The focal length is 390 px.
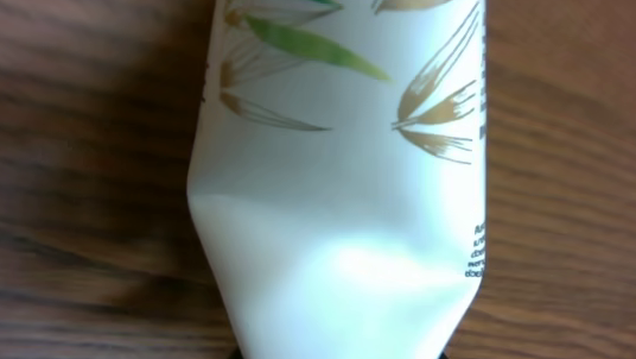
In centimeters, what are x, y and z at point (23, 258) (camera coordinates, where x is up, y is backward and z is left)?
(-2.0, -9.8, 7.3)

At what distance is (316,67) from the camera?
70mm

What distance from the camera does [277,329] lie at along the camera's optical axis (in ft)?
0.216

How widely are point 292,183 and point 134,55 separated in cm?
6.8

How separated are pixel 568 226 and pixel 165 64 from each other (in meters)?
0.208

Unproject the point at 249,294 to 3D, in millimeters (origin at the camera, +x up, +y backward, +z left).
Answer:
(-20, -67, 12)

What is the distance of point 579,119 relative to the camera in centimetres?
19.7

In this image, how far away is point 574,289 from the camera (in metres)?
0.207

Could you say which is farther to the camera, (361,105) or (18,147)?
(18,147)

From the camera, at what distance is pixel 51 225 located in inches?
3.94

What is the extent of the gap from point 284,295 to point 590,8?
0.226m

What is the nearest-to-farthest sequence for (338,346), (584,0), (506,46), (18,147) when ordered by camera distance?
(338,346) → (18,147) → (506,46) → (584,0)

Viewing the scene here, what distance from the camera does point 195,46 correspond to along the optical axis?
112 millimetres

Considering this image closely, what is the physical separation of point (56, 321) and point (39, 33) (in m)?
0.073

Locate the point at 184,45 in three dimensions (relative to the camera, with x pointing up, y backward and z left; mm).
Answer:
(38, -111, 38)

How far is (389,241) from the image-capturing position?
0.220 ft

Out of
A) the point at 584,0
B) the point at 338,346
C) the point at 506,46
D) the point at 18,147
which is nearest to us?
the point at 338,346

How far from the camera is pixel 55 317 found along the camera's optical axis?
4.02 inches

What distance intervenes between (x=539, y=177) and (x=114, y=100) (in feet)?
0.604

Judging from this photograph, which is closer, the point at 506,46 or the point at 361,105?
the point at 361,105

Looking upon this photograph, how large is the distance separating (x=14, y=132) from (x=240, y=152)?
65mm

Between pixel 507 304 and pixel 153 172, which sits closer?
pixel 153 172

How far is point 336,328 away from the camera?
6.5 centimetres
